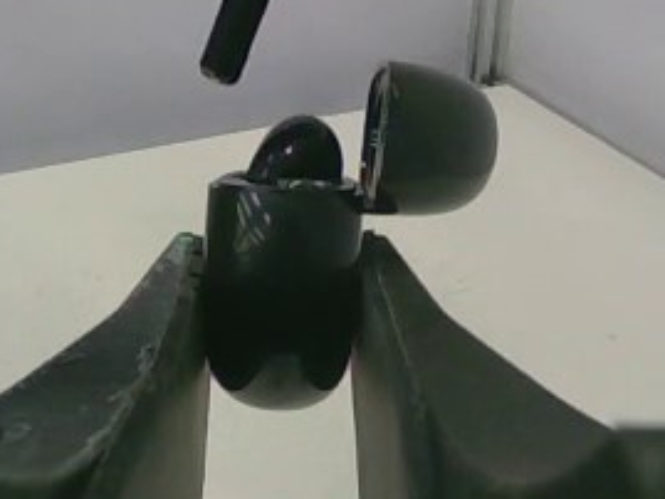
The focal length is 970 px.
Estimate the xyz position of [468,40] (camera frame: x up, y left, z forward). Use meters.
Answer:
(0.213, -0.138, 0.969)

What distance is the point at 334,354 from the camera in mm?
128

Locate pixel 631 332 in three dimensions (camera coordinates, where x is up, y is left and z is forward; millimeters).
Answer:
(-48, -179, 593)

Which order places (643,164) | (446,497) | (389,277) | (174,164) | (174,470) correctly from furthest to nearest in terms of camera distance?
(643,164)
(174,164)
(389,277)
(174,470)
(446,497)

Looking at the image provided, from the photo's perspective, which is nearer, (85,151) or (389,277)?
(389,277)

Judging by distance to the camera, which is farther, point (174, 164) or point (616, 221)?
point (174, 164)

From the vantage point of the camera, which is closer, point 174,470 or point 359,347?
point 174,470

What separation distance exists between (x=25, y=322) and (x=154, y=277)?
0.483 m

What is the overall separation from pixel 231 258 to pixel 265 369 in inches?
0.59

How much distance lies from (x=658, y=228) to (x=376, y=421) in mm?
637

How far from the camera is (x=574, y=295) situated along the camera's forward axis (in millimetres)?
623

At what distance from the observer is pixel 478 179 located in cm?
12.6

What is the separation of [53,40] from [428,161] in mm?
722

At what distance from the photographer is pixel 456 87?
0.405 ft

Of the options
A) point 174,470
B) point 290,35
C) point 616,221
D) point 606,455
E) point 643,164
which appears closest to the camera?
point 606,455

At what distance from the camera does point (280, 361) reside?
0.126m

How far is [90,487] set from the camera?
0.057m

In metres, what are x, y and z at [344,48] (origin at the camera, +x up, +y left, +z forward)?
(0.193, -0.012, 0.908)

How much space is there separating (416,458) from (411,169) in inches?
1.93

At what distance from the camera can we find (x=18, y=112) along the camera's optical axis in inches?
31.43

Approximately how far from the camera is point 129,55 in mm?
816

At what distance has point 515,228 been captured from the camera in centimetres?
69.2

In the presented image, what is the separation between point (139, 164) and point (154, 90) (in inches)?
4.68
